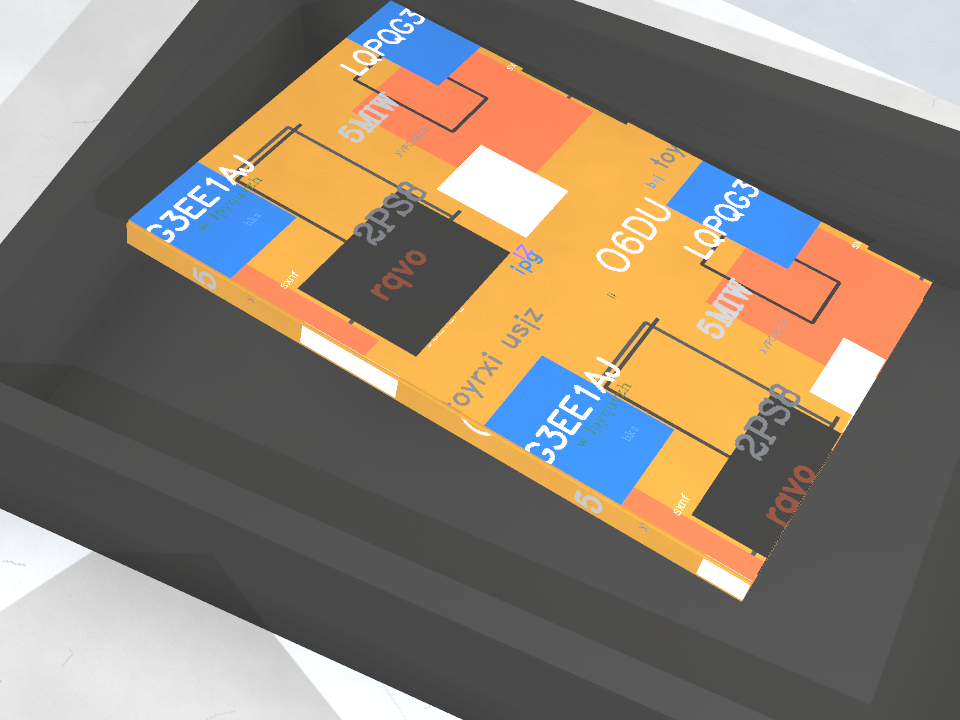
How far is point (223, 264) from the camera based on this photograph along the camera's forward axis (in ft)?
1.759

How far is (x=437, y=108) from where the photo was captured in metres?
0.604

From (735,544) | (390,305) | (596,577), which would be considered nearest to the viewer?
(735,544)

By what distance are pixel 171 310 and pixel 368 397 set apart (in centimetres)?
8.9

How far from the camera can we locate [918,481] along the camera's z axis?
1.974 ft

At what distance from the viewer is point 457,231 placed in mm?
564

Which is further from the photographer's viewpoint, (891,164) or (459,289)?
(891,164)

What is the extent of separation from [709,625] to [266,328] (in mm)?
206

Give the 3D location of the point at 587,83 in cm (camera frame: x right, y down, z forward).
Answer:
(4.3, -11.1, 65.3)

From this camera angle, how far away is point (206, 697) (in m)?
0.553

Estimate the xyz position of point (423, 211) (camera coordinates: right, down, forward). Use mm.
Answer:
(-20, -52, 567)

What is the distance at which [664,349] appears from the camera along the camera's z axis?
0.543 m

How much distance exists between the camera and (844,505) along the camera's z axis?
23.44 inches

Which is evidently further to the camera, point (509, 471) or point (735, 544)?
point (509, 471)

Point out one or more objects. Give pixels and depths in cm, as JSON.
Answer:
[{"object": "book", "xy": [546, 286], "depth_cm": 55.3}]

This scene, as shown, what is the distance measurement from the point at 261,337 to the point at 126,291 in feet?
0.191

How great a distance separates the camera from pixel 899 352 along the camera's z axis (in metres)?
0.634

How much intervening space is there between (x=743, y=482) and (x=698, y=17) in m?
0.301
